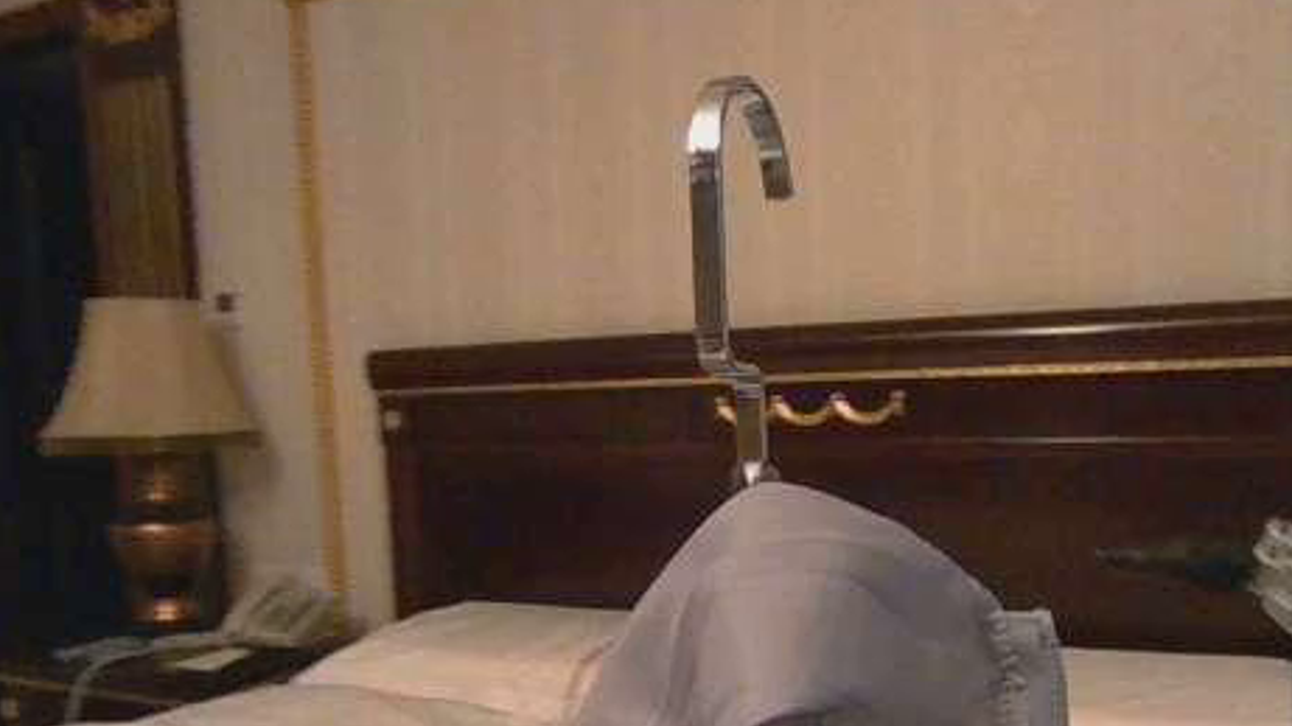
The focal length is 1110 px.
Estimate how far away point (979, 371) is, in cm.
179.9
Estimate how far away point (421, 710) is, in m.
1.598
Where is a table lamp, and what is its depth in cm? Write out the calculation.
Location: (152, 396)
Edges: (117, 561), (181, 299)
Size in the image = √((181 − 117)² + (561 − 299)²) = 270 px
Real size ≈ 58.9 cm
Distance from the camera = focal length × real size ÷ size in the image = 1110 × 58.9 ÷ 270 = 242.1 cm
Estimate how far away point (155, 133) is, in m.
2.633
